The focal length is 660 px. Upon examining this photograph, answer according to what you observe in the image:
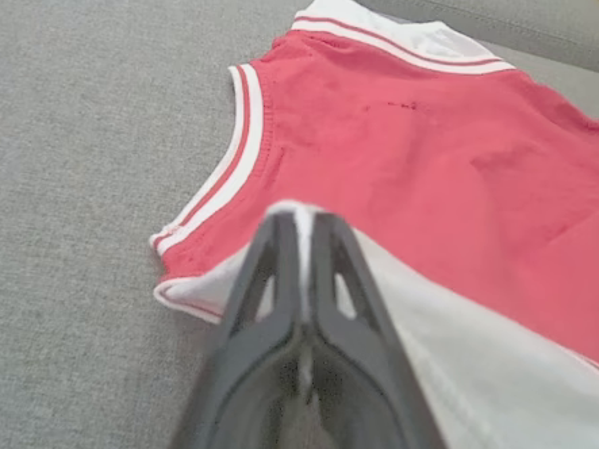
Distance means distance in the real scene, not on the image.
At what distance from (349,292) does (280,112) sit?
0.27 m

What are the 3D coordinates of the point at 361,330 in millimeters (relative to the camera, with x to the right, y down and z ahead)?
(8, 13, 83)

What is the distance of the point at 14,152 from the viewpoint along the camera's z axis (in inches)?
11.47

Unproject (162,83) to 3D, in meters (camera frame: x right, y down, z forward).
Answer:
(-0.074, -0.077, 0.355)

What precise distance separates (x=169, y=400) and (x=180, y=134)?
140 mm

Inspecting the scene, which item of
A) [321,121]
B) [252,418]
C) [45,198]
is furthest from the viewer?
[321,121]

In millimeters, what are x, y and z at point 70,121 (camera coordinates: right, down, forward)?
(-110, -50, 314)

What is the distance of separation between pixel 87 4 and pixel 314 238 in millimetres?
356

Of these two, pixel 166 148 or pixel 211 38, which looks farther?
pixel 211 38

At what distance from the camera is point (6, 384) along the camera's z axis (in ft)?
0.75

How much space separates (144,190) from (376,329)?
0.748ft

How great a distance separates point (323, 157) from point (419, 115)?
77 mm

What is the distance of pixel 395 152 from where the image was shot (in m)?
0.34

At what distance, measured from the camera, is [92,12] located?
391mm

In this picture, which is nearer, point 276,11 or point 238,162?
point 238,162

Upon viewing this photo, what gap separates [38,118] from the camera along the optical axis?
310 mm

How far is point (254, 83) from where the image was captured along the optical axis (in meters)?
0.36

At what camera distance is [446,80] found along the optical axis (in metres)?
0.42

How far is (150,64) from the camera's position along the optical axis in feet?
1.19

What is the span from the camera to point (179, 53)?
379 millimetres

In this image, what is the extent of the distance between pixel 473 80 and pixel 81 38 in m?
0.24

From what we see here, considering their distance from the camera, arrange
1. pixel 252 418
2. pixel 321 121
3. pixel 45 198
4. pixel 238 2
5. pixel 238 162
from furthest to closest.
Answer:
pixel 238 2 → pixel 321 121 → pixel 238 162 → pixel 45 198 → pixel 252 418
